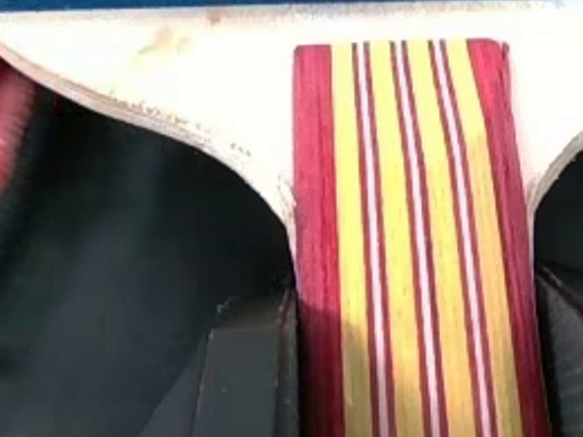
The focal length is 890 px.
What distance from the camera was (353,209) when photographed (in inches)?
3.58

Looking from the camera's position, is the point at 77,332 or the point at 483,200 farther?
the point at 77,332

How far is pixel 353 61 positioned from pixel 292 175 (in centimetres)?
1.5

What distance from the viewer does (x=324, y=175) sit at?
95mm

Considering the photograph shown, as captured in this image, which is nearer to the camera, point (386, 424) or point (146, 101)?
point (386, 424)

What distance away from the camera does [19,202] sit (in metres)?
0.14

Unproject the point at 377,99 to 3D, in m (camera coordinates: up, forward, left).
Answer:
(0.013, 0.099, -0.010)

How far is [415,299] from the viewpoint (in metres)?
0.08

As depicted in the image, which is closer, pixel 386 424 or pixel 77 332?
pixel 386 424

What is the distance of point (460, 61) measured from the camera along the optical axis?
10.3cm

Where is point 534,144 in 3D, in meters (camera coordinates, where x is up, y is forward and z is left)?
(0.008, 0.101, -0.028)

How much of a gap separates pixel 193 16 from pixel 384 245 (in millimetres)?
41

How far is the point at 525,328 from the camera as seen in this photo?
8.4 cm

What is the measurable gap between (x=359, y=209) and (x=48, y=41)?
0.05 metres

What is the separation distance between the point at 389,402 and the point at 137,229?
0.06 meters

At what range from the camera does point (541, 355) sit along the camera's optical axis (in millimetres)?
84

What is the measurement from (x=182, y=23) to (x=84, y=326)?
4.4cm

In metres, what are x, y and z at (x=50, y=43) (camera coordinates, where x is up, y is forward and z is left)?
(0.021, 0.109, 0.029)

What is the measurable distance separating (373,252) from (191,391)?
2.4 cm

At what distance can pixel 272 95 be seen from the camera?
105 millimetres

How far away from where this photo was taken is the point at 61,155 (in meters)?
0.14
